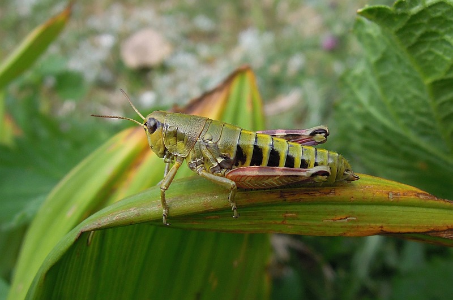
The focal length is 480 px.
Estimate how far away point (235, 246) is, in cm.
15.2
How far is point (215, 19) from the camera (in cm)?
52.0
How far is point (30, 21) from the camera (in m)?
0.506
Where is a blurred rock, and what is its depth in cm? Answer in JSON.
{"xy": [145, 49], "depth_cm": 43.4}
